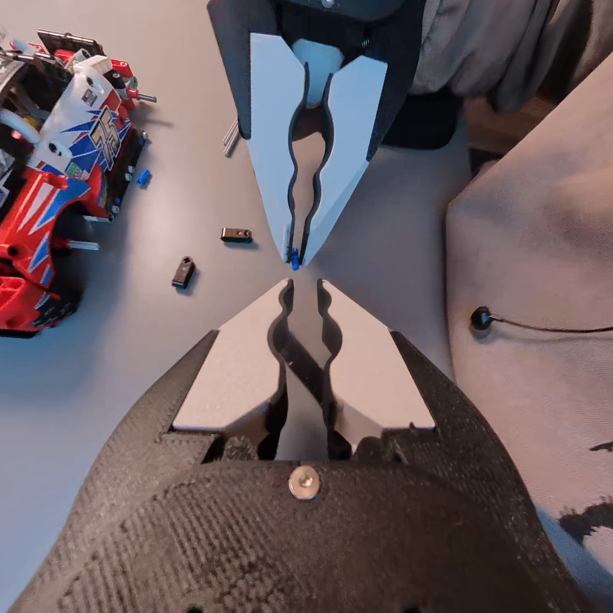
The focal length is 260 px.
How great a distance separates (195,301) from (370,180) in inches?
7.61

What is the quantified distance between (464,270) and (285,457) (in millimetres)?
179

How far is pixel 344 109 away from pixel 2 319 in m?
0.196

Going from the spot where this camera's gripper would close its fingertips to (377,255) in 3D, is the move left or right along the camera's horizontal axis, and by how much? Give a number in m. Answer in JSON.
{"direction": "right", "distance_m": 0.059}

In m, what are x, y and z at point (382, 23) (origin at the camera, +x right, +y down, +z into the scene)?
(0.034, -0.126, 0.115)

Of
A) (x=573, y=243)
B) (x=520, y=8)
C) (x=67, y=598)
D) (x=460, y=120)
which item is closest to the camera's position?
(x=67, y=598)

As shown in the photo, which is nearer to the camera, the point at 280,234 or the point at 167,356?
the point at 280,234

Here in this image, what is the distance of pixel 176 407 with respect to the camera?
0.223ft

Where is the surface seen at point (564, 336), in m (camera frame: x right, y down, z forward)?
(0.139, 0.016, 0.138)

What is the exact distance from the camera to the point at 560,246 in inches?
5.86

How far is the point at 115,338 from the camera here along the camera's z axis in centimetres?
16.2

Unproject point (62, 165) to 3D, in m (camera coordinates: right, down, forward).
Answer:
(-0.149, -0.086, 0.157)

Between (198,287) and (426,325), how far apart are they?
0.173 metres

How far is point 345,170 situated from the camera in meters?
0.132

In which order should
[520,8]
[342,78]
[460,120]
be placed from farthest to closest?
[460,120] → [520,8] → [342,78]

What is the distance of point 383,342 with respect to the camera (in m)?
0.091

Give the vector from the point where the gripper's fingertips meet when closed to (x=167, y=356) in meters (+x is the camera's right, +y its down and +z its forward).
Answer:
(-0.088, 0.046, 0.011)

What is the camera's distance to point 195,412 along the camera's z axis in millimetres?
67

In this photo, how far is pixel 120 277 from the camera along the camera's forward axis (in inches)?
6.97

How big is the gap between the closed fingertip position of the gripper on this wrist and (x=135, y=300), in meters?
0.117

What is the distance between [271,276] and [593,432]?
19.6 cm

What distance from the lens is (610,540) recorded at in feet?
0.359

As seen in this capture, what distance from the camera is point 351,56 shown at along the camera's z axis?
126mm

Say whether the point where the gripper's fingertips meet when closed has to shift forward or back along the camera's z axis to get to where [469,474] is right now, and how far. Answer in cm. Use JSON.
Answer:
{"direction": "back", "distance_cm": 9.8}

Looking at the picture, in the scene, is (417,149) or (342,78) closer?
(342,78)

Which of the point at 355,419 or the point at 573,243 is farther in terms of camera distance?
the point at 573,243

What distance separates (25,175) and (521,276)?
297 mm
